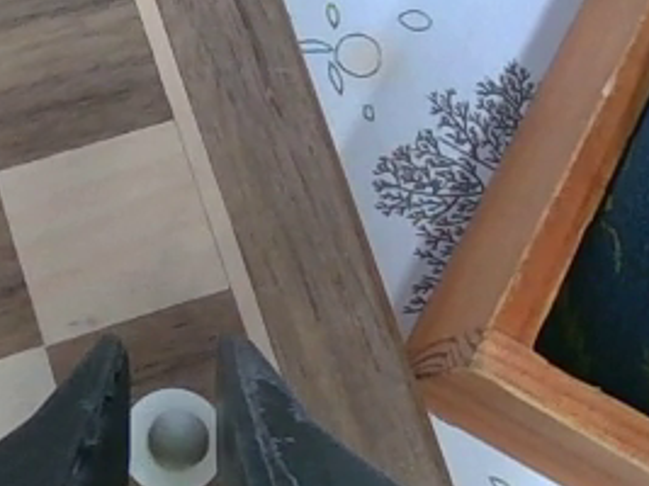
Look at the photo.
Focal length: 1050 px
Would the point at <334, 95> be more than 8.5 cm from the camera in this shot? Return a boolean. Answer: True
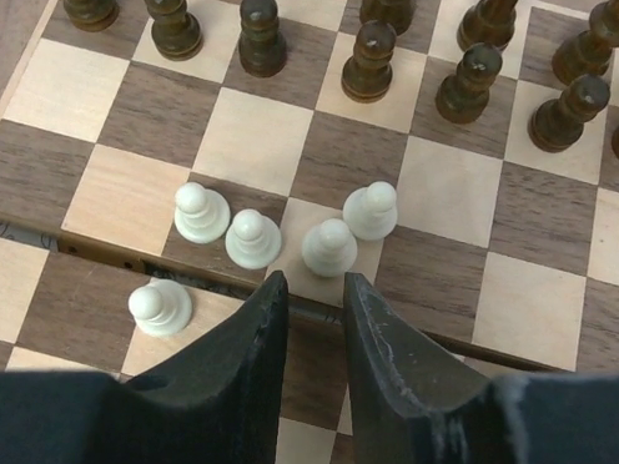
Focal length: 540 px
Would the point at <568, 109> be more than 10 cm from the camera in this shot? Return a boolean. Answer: True
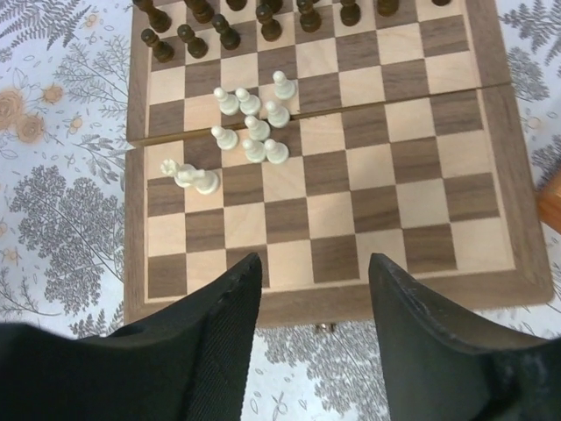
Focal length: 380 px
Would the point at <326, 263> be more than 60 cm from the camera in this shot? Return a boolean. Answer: False
